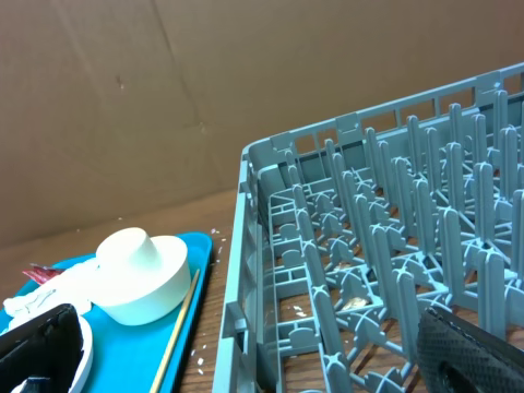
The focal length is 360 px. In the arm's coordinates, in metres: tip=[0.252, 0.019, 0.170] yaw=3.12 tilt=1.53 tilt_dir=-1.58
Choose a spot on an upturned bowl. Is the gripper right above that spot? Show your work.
Upturned bowl: at (143, 277)
Spot straight below the gripper: below the image
Error right in the image ≈ -0.157 m
Error up in the image ≈ 0.224 m
Image right, in the arm's axes = (cos(yaw), sin(yaw)) = (cos(3.12), sin(3.12)) = (-1.000, 0.022)
Image up, in the arm's axes = (-sin(yaw), cos(yaw)) = (-0.022, -1.000)
Move = error right · image right + error up · image up = -0.157 · (-1.000, 0.022) + 0.224 · (-0.022, -1.000) = (0.152, -0.227) m
Goal = tip + move = (0.252, 0.019) + (0.152, -0.227) = (0.404, -0.208) m
Distance to move = √(0.152² + (-0.227)²) = 0.273 m
Lined up (within 0.02 m)? 0.273 ≥ 0.02, so no
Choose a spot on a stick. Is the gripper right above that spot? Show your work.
Stick: at (179, 317)
Spot straight below the gripper: below the image
Error right in the image ≈ -0.131 m
Error up in the image ≈ 0.203 m
Image right, in the arm's axes = (cos(yaw), sin(yaw)) = (cos(3.12), sin(3.12)) = (-1.000, 0.022)
Image up, in the arm's axes = (-sin(yaw), cos(yaw)) = (-0.022, -1.000)
Move = error right · image right + error up · image up = -0.131 · (-1.000, 0.022) + 0.203 · (-0.022, -1.000) = (0.127, -0.206) m
Goal = tip + move = (0.252, 0.019) + (0.127, -0.206) = (0.379, -0.187) m
Distance to move = √(0.127² + (-0.206)²) = 0.242 m
Lined up (within 0.02 m)? 0.242 ≥ 0.02, so no
